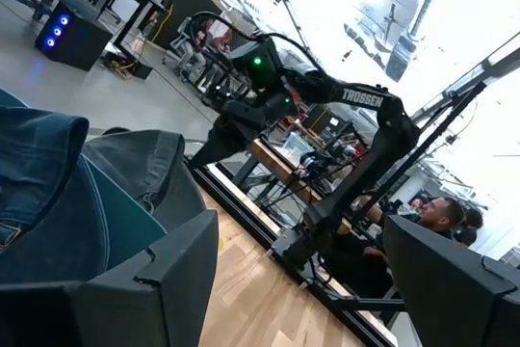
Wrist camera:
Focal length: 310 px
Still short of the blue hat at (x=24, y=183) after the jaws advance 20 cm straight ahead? Nope
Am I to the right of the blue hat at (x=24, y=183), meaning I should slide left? Yep
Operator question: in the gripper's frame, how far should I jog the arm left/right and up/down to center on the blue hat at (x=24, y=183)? Left by 23.5 cm, down by 4.1 cm
